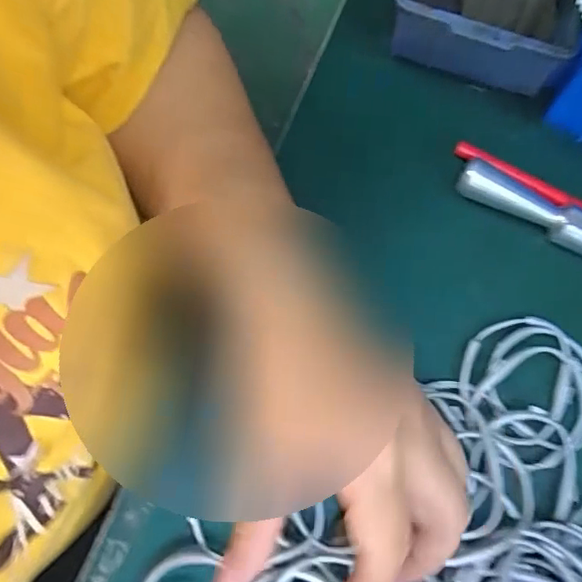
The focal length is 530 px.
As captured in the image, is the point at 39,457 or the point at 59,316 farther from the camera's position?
the point at 39,457

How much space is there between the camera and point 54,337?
0.206m

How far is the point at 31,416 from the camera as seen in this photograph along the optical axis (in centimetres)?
21.7

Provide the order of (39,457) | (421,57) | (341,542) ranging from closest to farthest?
(39,457), (341,542), (421,57)

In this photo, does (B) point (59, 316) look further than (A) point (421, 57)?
No

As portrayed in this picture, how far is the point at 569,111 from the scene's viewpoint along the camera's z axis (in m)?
0.265

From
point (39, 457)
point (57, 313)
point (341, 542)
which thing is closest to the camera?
point (57, 313)

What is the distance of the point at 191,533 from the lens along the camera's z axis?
27.2cm

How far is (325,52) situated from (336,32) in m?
0.016

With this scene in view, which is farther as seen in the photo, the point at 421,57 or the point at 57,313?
the point at 421,57

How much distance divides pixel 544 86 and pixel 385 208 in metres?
0.113

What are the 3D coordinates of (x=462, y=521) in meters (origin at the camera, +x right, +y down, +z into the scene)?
(0.069, 0.090, 0.203)

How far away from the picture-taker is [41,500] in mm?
234

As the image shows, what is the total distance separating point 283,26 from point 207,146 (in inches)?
41.13

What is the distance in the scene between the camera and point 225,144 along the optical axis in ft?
0.803

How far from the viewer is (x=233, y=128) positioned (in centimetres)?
25.0

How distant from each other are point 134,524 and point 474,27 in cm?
29.6

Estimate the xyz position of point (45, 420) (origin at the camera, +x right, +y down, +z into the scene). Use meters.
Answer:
(-0.091, 0.049, 0.220)

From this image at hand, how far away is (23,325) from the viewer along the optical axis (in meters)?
0.198

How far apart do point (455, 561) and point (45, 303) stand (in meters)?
0.207

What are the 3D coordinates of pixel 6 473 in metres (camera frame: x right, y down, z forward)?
(-0.103, 0.067, 0.217)

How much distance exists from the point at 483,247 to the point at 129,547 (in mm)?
238

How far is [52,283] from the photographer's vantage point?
0.634ft
